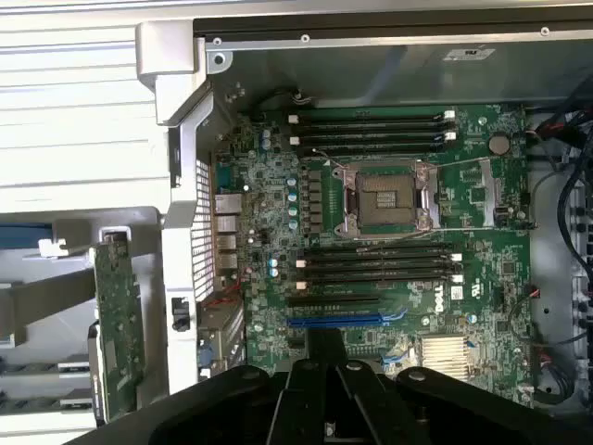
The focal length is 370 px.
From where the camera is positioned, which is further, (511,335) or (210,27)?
(511,335)

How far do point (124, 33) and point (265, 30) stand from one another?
0.251 metres

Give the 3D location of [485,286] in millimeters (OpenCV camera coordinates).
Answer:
(187, 58, 357)

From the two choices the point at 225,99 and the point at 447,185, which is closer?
the point at 225,99

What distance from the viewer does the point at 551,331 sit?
0.363 meters

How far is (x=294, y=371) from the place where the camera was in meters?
0.105

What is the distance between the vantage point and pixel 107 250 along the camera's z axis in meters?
0.310

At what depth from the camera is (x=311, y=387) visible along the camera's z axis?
0.095 m

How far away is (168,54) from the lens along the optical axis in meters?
0.206

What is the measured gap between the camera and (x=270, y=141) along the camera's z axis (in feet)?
1.164

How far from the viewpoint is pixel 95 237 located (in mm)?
372

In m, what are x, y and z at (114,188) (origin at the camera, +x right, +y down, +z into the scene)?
(-0.189, -0.040, 0.378)

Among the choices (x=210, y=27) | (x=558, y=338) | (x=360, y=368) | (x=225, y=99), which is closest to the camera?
(x=360, y=368)

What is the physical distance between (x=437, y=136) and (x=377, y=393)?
0.311 metres

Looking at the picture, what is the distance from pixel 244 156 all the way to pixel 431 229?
19.4cm

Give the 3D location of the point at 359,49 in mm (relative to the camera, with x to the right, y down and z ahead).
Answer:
(39, -107, 220)

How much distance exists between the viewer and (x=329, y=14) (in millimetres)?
210

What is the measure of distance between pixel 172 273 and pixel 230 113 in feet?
0.453

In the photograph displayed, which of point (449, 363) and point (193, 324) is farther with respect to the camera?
point (449, 363)

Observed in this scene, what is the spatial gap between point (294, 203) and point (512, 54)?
0.209m

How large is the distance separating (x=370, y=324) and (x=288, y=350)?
0.084m

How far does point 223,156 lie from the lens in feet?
1.154

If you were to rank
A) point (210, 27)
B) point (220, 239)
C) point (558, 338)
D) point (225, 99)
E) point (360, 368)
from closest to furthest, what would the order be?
point (360, 368) → point (210, 27) → point (225, 99) → point (220, 239) → point (558, 338)
